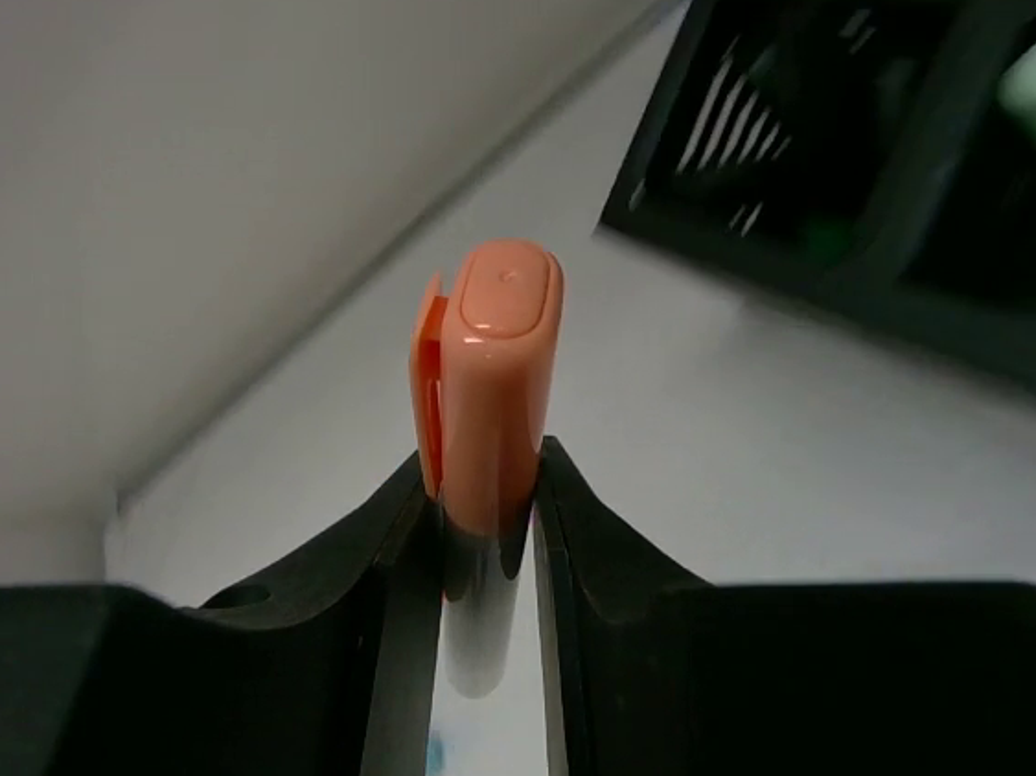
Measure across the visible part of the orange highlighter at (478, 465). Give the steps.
Real size ≈ 1.8 cm
Opposite edges: (420, 457), (537, 474)
Apparent size = √((537 - 420)² + (474 - 457)²) = 118 px
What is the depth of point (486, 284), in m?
0.098
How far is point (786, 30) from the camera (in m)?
0.225
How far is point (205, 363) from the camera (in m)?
0.601
